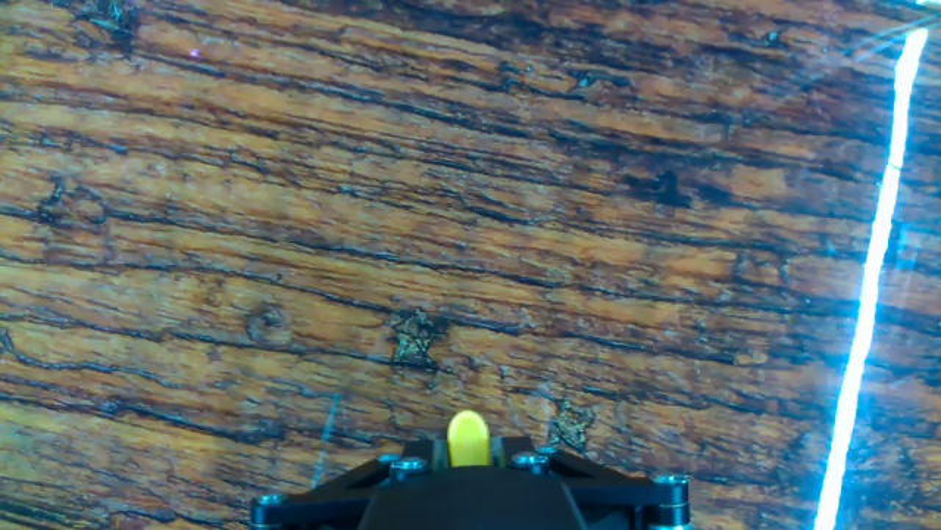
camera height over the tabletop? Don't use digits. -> Two hundred seventy-nine millimetres
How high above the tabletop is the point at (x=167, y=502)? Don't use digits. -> Zero millimetres
